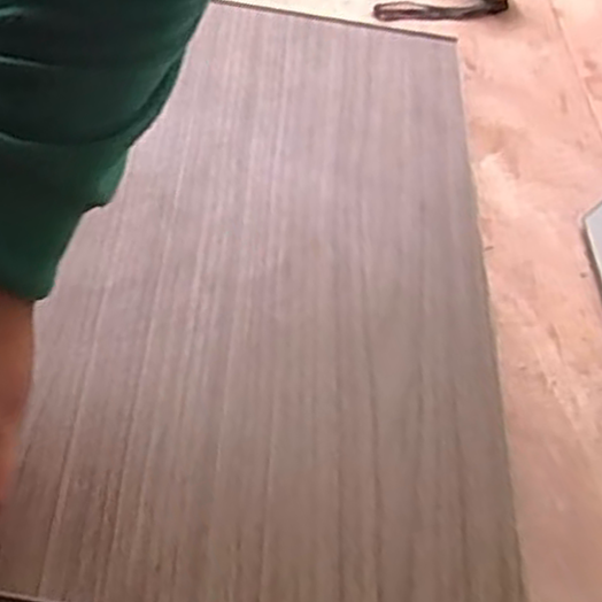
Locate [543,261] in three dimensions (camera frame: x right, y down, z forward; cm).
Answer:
(15.1, -2.4, 58.2)

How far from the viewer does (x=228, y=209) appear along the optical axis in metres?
0.516

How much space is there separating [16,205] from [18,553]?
6.17 inches

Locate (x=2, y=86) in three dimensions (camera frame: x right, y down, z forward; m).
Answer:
(-0.111, -0.081, 0.302)

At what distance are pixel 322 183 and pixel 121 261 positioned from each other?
145 millimetres

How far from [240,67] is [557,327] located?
0.274m

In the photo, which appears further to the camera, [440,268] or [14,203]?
[440,268]

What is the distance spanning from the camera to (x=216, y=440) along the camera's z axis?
1.357 feet

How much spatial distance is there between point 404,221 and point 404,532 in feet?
0.684

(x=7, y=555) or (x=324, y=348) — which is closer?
(x=7, y=555)

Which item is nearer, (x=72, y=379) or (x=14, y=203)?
(x=14, y=203)

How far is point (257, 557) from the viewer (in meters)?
0.382

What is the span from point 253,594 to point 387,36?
0.447 meters

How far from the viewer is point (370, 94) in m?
0.616

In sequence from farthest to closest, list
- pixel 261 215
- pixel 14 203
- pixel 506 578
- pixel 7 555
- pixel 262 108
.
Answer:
pixel 262 108 → pixel 261 215 → pixel 506 578 → pixel 7 555 → pixel 14 203

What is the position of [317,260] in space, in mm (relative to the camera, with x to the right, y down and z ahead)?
(7, -24, 505)

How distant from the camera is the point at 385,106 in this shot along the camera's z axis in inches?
24.02

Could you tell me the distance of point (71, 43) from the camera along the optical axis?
0.297 m

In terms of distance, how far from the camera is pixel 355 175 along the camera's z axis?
55.6 centimetres

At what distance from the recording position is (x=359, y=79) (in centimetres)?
62.5

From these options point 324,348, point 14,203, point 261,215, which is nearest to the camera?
point 14,203

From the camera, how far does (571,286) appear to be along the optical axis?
57.3 cm

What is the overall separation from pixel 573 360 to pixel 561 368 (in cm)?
1.1
